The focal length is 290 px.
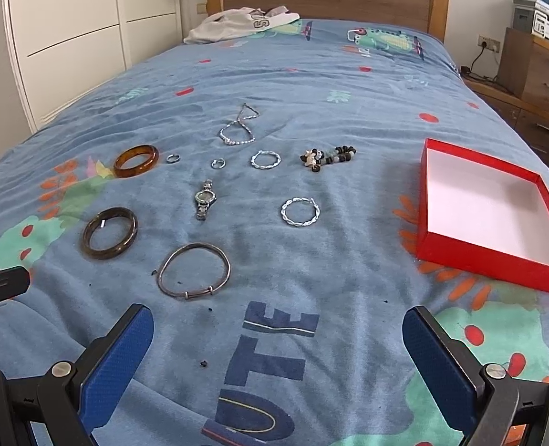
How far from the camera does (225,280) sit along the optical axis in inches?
10.15

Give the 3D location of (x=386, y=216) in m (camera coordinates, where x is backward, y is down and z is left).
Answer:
(-0.304, -0.007, -0.122)

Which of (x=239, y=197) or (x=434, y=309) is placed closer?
(x=434, y=309)

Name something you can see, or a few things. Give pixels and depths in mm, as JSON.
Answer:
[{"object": "bedspread", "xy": [319, 97], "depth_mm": 577}, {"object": "red box", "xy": [493, 273], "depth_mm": 228}]

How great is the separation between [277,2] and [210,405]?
200.9cm

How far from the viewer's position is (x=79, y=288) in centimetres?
24.4

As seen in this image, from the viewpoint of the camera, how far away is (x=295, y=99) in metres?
0.558

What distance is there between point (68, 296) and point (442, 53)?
166.5cm

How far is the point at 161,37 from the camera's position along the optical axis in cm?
160.6

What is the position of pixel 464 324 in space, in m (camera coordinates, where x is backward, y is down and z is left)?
(-0.207, 0.089, -0.165)

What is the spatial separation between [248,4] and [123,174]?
1.778m

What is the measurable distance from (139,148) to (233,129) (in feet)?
0.516

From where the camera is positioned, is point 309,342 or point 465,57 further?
point 465,57

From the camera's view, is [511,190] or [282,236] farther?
[511,190]

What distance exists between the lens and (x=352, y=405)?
0.176 m

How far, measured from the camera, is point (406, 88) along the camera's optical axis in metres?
0.685

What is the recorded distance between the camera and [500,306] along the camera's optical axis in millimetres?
212

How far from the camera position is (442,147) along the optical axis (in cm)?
36.3
